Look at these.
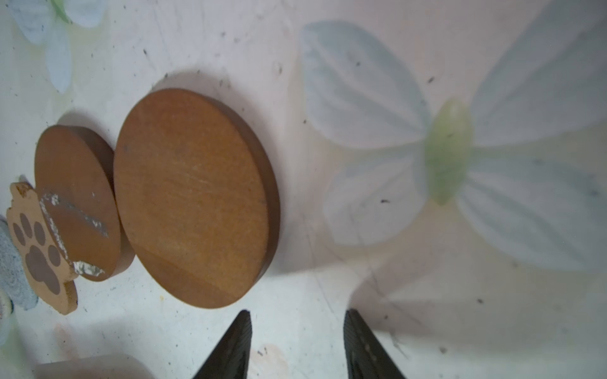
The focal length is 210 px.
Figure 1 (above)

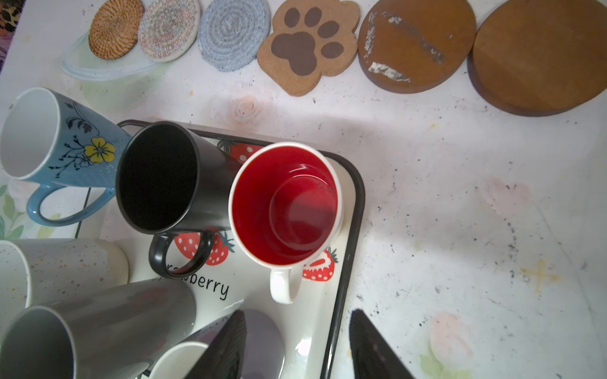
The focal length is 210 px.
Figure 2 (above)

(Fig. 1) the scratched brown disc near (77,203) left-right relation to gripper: left
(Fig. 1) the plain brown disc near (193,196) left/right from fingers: left 5.1 cm
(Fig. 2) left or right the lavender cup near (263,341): left
